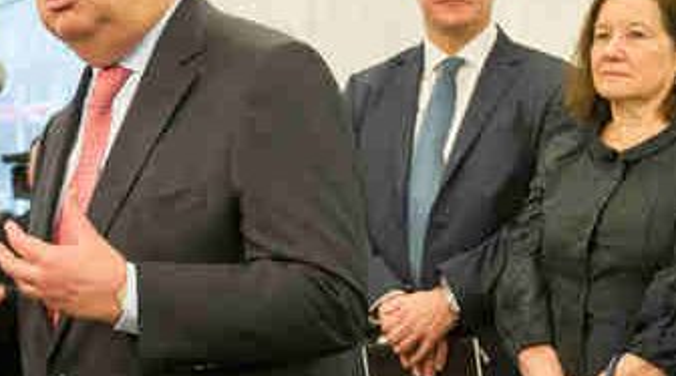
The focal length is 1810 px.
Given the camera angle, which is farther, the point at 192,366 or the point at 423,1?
the point at 423,1

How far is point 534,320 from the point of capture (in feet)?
11.2

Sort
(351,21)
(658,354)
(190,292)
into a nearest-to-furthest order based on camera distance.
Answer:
1. (190,292)
2. (658,354)
3. (351,21)

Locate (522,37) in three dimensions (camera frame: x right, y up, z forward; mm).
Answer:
(486, 398, 4813)

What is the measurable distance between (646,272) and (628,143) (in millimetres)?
269

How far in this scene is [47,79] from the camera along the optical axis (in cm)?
921

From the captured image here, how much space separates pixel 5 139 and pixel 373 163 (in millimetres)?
5238

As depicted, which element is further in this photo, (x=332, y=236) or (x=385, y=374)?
(x=385, y=374)

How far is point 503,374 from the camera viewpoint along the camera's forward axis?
378cm

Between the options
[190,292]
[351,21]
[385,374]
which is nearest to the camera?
[190,292]

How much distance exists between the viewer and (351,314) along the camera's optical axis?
214 cm

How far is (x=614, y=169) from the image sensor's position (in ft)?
11.1

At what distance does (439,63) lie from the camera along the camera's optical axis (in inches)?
161

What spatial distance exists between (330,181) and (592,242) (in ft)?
4.14

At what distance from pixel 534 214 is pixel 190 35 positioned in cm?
141

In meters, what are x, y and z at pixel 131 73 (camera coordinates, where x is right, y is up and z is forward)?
(-0.26, 0.14, 2.27)

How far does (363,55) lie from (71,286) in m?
3.33

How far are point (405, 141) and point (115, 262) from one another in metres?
2.06

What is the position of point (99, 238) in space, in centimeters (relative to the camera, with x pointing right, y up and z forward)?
(-27, -6, 204)

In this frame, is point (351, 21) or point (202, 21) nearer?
point (202, 21)

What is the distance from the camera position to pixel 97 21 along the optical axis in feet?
7.25

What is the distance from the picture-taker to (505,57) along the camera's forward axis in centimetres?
404

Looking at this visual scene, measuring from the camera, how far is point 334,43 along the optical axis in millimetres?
5351
